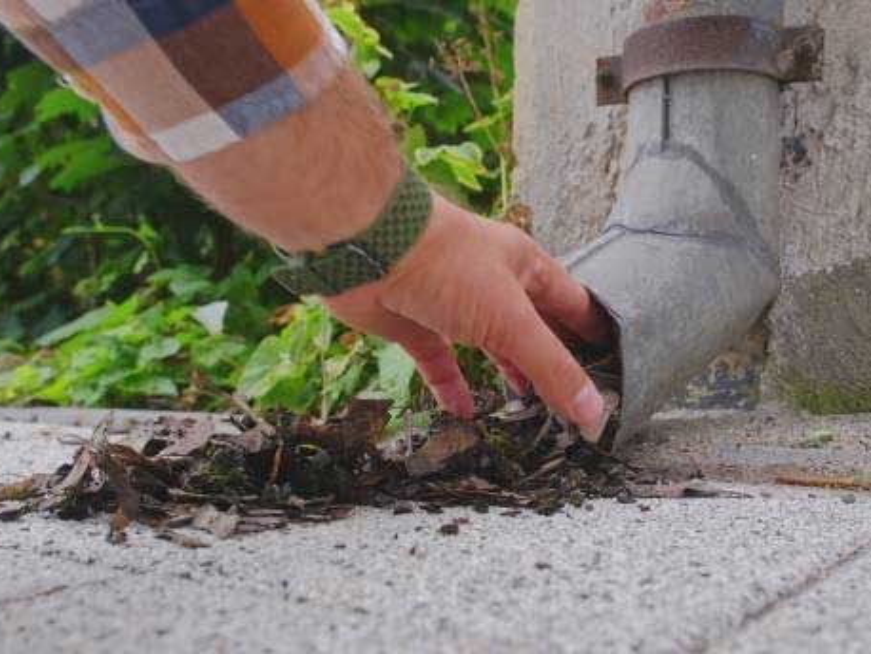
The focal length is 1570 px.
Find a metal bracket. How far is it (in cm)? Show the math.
Position in the image: (710, 52)
Endpoints: (598, 63), (822, 42)
Apparent size = sqrt((822 - 598)^2 + (63 - 42)^2) = 225 px
True size: about 12.8 cm
Distance = focal length * true size / apparent size = 1570 * 12.8 / 225 = 89.3 cm
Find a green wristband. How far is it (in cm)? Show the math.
Position in the image: (364, 246)
Endpoints: (291, 291), (430, 200)
Apparent size = sqrt((430 - 291)^2 + (291 - 200)^2) = 166 px
True size: about 6.6 cm
Distance = focal length * true size / apparent size = 1570 * 6.6 / 166 = 62.4 cm
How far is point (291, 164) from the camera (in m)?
0.586
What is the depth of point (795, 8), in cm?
93.4
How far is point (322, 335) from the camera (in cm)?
113.5
